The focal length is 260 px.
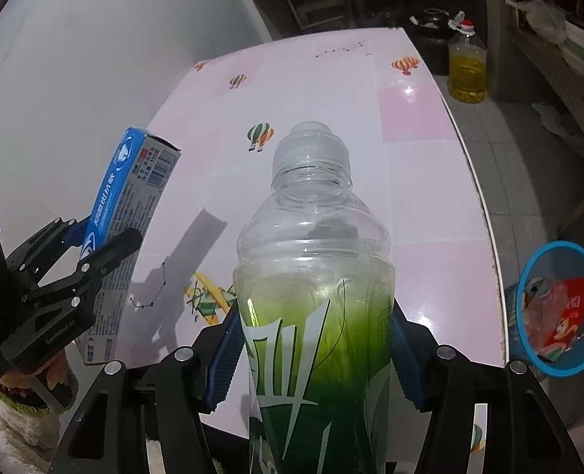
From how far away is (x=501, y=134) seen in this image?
654 millimetres

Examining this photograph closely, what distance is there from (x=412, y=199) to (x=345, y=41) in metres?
0.36

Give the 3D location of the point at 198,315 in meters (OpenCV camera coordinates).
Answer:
(-0.082, 0.066, 0.206)

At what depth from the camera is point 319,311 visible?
8.0 centimetres

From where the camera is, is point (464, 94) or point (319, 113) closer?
point (319, 113)

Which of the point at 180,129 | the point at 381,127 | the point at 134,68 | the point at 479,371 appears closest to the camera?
the point at 479,371

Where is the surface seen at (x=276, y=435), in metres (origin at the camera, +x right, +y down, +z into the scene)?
(-0.007, 0.070, 0.072)

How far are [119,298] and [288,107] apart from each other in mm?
279

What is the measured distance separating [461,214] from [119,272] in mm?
255

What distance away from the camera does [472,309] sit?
12.9 centimetres

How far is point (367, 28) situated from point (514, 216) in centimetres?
62.5

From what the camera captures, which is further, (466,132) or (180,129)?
(466,132)

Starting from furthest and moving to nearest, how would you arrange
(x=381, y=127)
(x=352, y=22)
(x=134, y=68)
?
(x=352, y=22), (x=134, y=68), (x=381, y=127)

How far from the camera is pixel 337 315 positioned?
0.08 meters

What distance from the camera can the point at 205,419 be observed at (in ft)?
0.53

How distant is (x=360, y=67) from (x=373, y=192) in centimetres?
22.3

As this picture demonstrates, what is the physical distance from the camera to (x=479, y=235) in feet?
0.48

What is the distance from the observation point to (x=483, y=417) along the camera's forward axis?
0.09 metres

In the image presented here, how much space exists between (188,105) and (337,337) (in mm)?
516

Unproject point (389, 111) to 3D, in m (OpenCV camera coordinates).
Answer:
(0.098, -0.130, 0.232)

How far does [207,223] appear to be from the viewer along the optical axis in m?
0.25

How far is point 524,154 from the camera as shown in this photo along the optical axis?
0.58m
